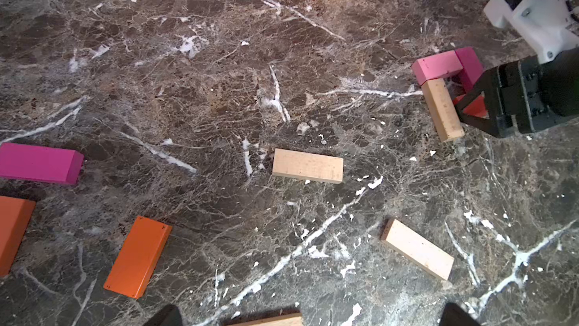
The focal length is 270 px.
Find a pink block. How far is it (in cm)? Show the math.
Location: (23, 161)
Opposite edges: (35, 180), (39, 146)
Span in the image = sqrt((39 - 35)**2 + (180 - 146)**2) = 34 px
Actual span ~ 2.9 cm
Depth = focal length * actual span / span in the image = 270 * 2.9 / 34 = 23.0 cm
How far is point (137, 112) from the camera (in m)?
0.28
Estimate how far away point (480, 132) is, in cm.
34.8
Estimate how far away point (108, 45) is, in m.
0.29
